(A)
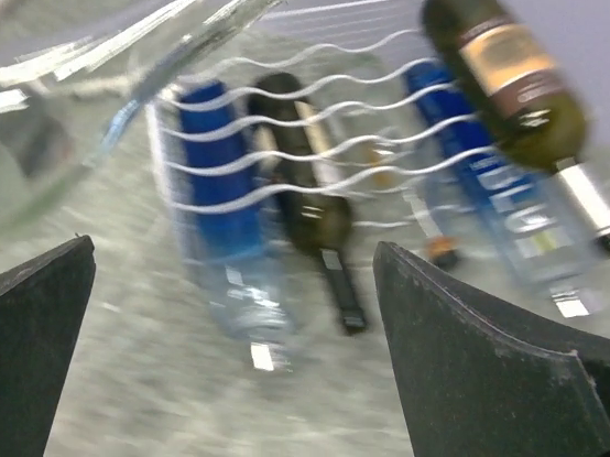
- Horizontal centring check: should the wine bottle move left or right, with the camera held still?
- left
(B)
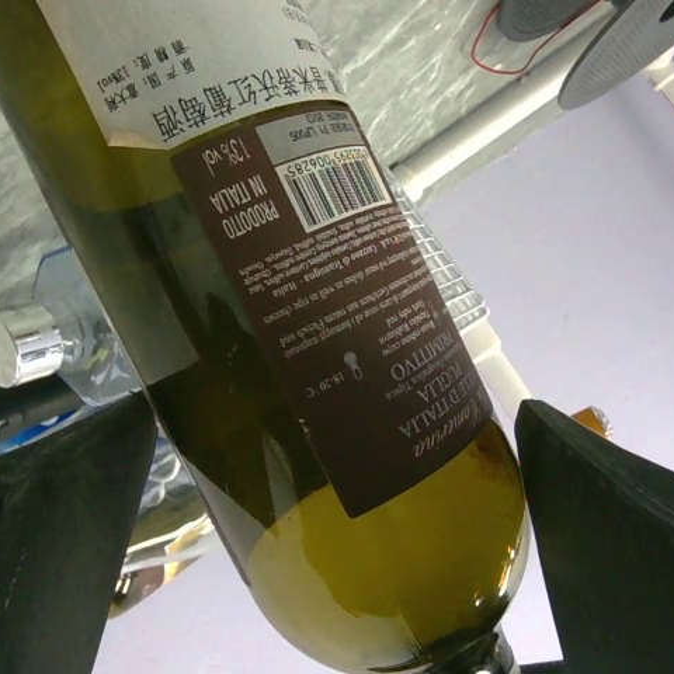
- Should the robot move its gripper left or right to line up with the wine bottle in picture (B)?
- left
